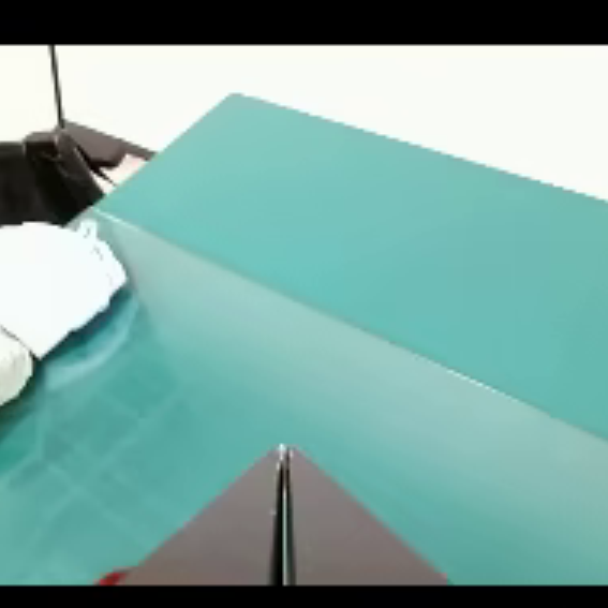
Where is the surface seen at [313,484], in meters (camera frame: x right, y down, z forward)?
(0.002, 0.035, 0.142)

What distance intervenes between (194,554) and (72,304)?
0.854 meters

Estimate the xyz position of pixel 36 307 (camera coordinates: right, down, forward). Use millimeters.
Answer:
(-335, 3, 906)

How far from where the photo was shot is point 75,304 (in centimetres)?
91.9

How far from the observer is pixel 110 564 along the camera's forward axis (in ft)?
2.253

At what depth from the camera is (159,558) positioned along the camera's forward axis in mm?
110

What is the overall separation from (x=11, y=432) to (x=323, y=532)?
78.8 centimetres

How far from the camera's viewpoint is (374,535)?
0.391 ft

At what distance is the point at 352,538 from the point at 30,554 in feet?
2.249

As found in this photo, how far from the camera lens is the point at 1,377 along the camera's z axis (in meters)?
0.831

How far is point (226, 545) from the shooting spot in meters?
0.113

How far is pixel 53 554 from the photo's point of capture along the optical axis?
2.301 feet

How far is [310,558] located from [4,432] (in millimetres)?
792

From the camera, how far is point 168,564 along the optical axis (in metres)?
0.107

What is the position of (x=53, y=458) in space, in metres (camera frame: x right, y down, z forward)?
(-0.277, 0.170, 0.788)

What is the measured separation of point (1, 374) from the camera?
83.0 cm
